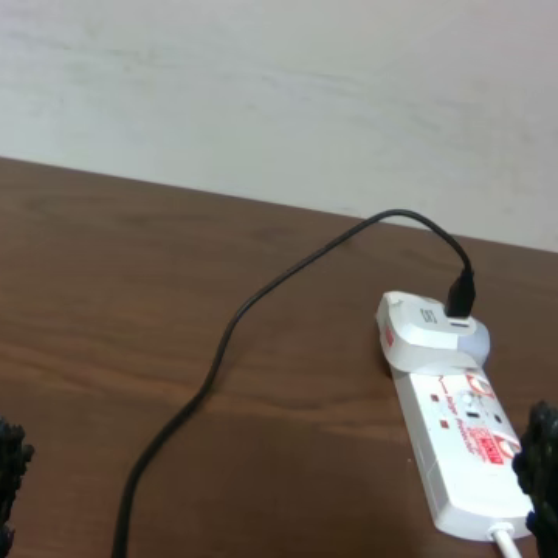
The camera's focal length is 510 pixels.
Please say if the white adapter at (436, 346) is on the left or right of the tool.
right
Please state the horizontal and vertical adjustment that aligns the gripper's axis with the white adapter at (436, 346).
11.8 cm to the right / 11.1 cm down
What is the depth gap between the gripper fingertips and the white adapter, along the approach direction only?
roughly 21.5 cm
